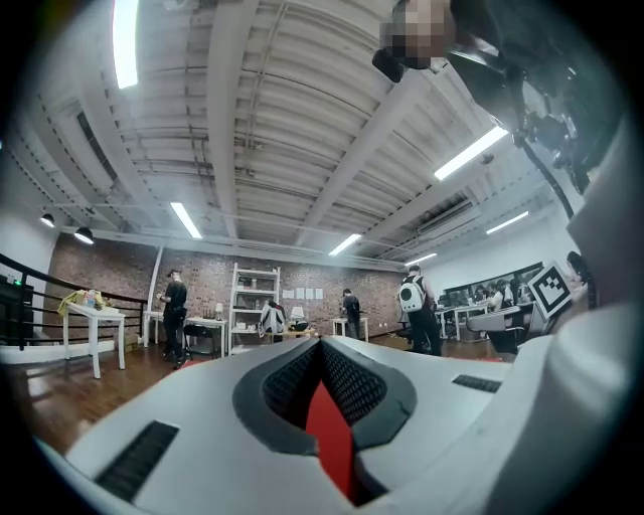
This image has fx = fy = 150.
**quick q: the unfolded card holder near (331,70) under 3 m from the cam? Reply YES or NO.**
No unfolded card holder in view, so I can't say.

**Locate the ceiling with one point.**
(301,121)

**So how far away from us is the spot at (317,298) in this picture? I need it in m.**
4.21 m

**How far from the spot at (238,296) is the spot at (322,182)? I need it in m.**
3.18 m

